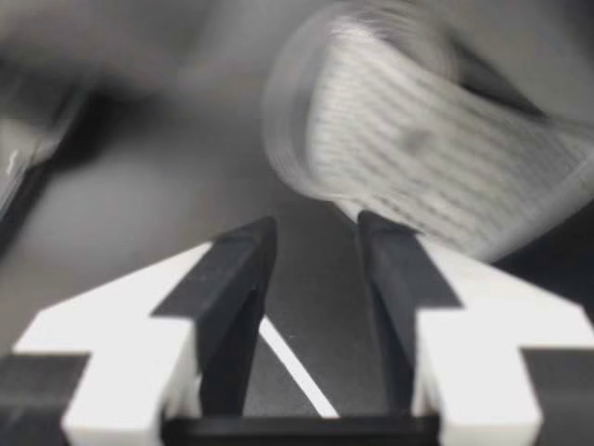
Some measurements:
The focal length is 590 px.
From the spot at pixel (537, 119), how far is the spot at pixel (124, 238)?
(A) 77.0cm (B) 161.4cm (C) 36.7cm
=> C
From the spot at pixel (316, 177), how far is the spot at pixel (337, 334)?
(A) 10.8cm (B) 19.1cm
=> A
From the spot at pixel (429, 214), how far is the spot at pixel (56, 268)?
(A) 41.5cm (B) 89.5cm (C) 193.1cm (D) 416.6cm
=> A
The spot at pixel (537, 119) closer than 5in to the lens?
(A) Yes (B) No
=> B
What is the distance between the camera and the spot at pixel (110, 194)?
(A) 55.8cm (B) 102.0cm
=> A
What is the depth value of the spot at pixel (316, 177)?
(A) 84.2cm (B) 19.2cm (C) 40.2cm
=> C
